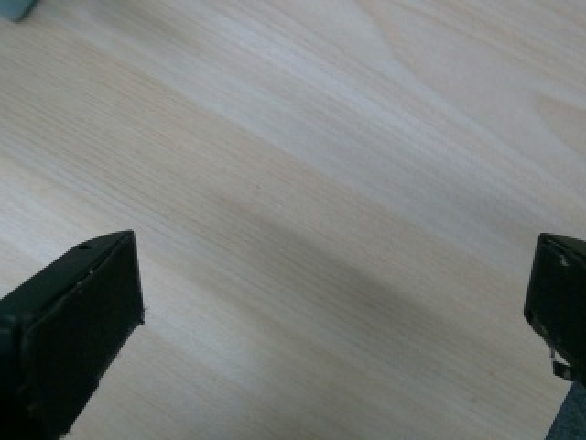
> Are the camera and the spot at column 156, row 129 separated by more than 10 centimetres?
yes
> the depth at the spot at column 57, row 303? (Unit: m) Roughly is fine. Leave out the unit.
0.06
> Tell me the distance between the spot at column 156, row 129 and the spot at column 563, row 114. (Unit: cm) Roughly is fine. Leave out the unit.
15
